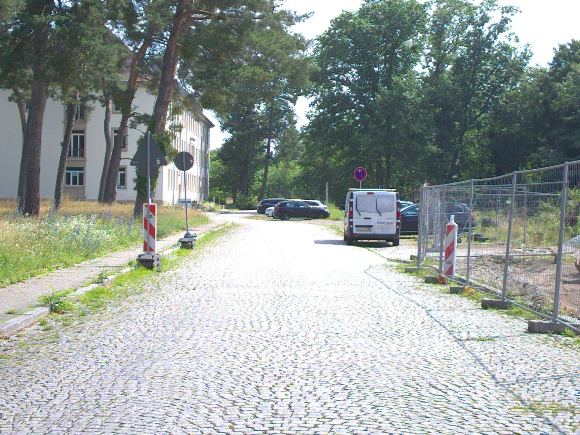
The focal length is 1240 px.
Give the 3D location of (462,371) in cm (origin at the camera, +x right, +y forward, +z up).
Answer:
(152, 1103, -135)

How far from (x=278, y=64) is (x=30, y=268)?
35999 mm

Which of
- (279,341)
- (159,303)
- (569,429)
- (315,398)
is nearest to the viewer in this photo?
(569,429)

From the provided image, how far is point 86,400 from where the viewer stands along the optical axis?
920 centimetres

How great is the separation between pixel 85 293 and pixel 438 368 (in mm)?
9259

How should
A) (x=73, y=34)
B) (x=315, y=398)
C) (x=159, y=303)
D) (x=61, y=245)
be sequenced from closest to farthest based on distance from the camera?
(x=315, y=398)
(x=159, y=303)
(x=61, y=245)
(x=73, y=34)

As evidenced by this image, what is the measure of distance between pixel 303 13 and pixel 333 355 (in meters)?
58.7

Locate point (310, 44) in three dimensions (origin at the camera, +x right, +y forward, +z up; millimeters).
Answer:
(1098, 67101, 9269)

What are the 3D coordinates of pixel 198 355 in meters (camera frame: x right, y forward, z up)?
(-0.87, 11.76, -1.30)

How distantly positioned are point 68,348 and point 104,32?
38.9 metres

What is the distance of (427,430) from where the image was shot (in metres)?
8.16

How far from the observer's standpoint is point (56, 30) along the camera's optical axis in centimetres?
4861

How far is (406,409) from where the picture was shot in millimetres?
8905

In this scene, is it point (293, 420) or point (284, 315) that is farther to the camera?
point (284, 315)

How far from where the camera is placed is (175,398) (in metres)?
9.23

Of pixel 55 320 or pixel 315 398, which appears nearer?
pixel 315 398

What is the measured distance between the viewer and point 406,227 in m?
43.6

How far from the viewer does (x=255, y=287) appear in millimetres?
21751

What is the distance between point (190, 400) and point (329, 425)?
54.7 inches

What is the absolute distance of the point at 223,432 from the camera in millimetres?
7939

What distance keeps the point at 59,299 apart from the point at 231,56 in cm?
4076

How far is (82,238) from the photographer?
1119 inches

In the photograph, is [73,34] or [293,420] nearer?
[293,420]
